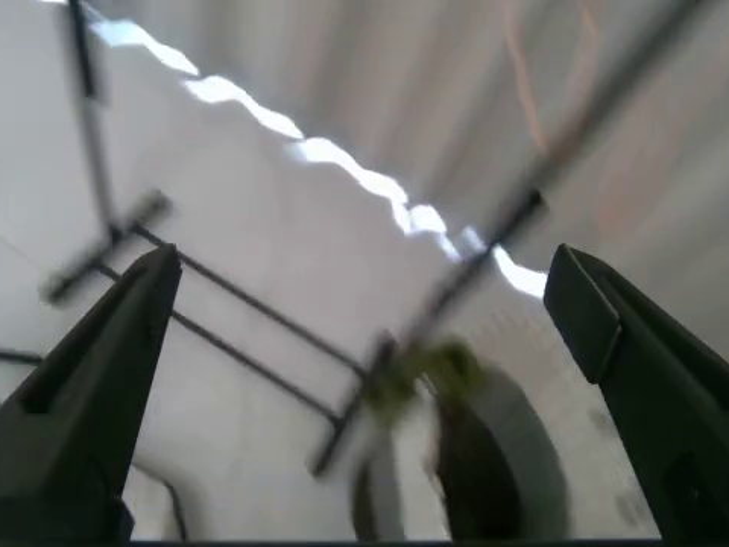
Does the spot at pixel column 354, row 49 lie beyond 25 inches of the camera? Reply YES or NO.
YES.
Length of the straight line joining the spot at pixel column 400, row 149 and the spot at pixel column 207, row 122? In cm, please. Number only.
62.6
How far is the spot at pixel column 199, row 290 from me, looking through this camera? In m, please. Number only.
1.229
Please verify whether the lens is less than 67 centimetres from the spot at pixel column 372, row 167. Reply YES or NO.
NO.
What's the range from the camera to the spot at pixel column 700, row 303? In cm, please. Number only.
135.3
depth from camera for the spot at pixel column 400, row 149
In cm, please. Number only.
149.1
